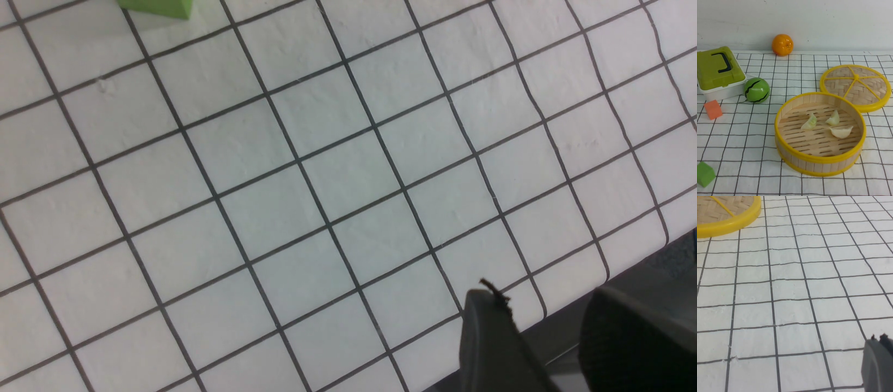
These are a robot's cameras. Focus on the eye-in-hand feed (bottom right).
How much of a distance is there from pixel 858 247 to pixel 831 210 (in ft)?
0.470

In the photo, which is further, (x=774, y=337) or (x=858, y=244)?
(x=858, y=244)

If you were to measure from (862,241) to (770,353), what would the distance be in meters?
0.258

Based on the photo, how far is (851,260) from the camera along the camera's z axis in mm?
375

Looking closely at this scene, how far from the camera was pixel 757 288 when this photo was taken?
325 mm

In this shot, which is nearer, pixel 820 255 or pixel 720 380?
pixel 720 380

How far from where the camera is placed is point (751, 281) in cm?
33.5

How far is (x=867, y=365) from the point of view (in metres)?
0.096

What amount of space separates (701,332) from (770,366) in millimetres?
89

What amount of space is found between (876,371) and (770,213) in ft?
1.494

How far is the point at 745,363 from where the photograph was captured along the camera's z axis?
24.1 centimetres

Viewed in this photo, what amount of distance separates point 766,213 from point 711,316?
28.5cm

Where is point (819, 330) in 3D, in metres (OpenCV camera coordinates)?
(0.027, 0.040, 0.272)

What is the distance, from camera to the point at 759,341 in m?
0.260

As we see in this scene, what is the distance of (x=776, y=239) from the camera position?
0.420 metres

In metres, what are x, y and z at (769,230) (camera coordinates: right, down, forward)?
(-0.047, -0.114, 0.443)

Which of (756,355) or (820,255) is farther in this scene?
(820,255)

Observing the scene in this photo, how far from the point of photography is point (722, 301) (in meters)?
0.306

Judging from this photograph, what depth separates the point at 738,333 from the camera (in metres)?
0.268

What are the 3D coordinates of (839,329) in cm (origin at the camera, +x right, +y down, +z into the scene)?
(4.8, 3.9, 27.4)

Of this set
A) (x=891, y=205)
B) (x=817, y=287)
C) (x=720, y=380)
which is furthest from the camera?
(x=891, y=205)

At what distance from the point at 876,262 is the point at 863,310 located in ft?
0.350

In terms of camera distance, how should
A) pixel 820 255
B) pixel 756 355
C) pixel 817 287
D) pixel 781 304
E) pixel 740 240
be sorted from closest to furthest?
pixel 756 355 → pixel 781 304 → pixel 817 287 → pixel 820 255 → pixel 740 240
